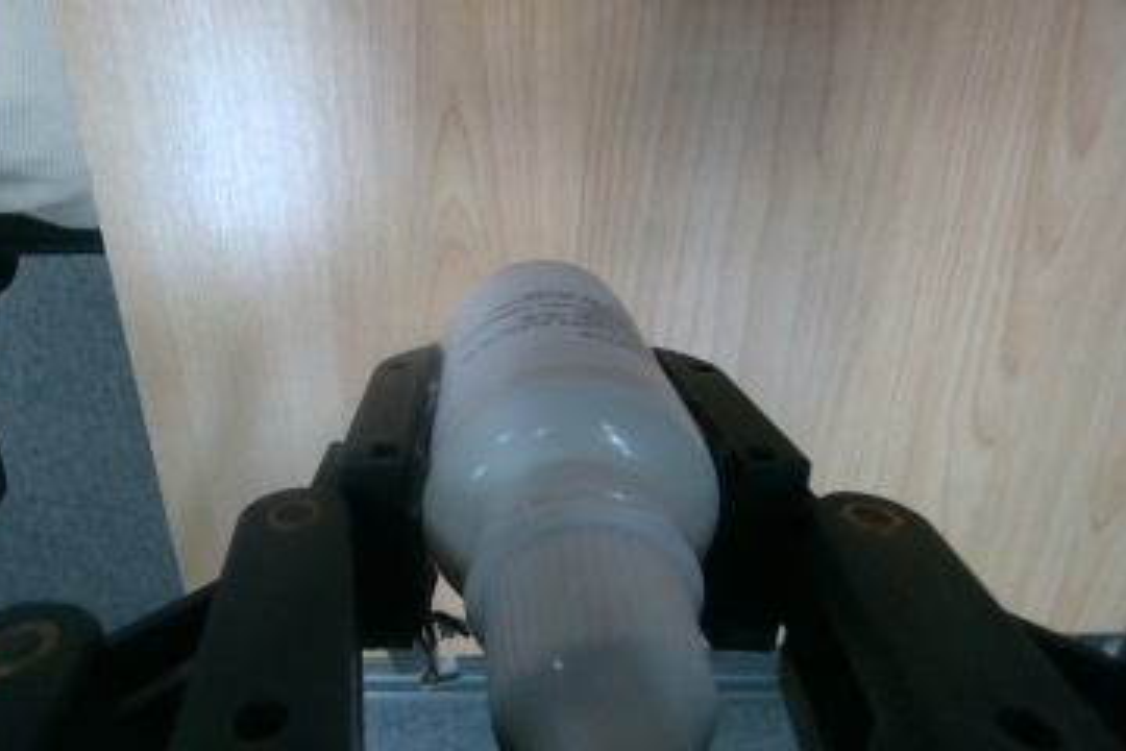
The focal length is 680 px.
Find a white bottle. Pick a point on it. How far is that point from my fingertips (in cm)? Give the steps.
Where the fingertips would meet: at (528, 414), depth ≈ 11.2 cm
White bottle: at (570, 489), depth ≈ 6.7 cm
Ahead = object depth - fingertip depth = 6.7 - 11.2 = -4.5 cm
Right of the fingertips ≈ 0.1 cm
Down from the fingertips ≈ 0.5 cm
Straight-line distance = √(ahead² + right² + down²) = √((-4.5)² + 0.1² + 0.5²) = 4.5 cm
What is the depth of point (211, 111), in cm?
22.5
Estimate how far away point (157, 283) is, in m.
0.25
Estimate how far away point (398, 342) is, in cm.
26.0
